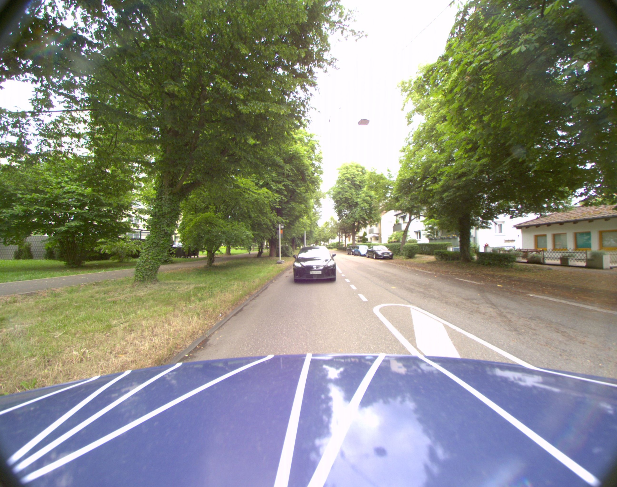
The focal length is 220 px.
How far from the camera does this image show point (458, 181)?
33.3 feet

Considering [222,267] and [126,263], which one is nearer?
[222,267]

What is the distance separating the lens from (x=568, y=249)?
46.8ft

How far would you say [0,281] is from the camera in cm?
852

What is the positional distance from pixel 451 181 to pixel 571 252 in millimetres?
11817

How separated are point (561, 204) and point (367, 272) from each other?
34.0 feet

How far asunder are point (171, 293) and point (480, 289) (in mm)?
10084

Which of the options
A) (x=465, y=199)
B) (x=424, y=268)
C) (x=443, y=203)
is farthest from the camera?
(x=424, y=268)

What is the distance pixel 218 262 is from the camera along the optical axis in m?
18.4

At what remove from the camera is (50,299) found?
18.9ft

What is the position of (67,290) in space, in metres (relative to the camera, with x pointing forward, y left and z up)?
(6.87, 7.70, -1.42)

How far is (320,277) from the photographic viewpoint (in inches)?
330

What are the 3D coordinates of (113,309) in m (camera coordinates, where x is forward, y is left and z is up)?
(4.85, 4.39, -1.41)

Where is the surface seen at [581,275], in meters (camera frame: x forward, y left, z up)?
(9.75, -12.21, -1.31)

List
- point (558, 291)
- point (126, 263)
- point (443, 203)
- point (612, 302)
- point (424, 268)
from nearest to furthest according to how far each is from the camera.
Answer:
point (612, 302), point (558, 291), point (443, 203), point (424, 268), point (126, 263)

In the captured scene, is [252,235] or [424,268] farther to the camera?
[424,268]

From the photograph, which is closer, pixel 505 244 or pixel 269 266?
pixel 269 266

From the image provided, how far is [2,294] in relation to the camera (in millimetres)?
6327

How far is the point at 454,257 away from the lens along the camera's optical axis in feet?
48.2

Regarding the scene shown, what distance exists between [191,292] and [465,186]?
38.4ft

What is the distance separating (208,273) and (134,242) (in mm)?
14949

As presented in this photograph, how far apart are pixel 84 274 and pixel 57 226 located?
12.3ft

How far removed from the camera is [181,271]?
11914 mm
